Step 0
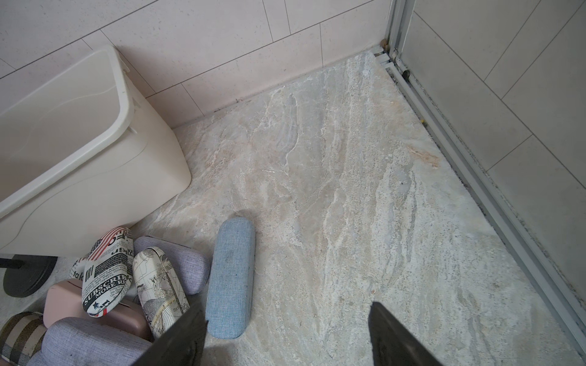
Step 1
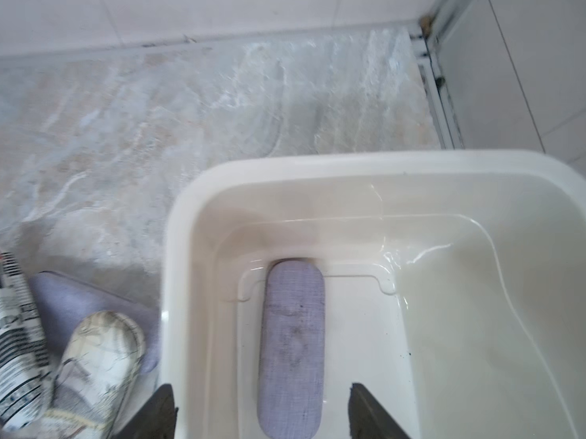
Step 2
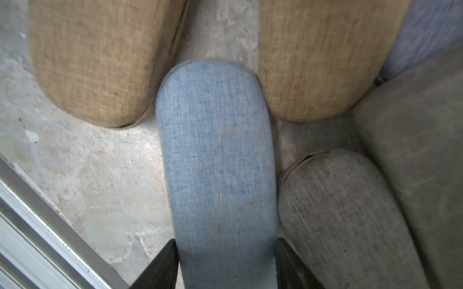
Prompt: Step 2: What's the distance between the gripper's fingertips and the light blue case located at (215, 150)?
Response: ~0.054 m.

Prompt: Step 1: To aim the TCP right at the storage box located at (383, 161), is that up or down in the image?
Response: Up.

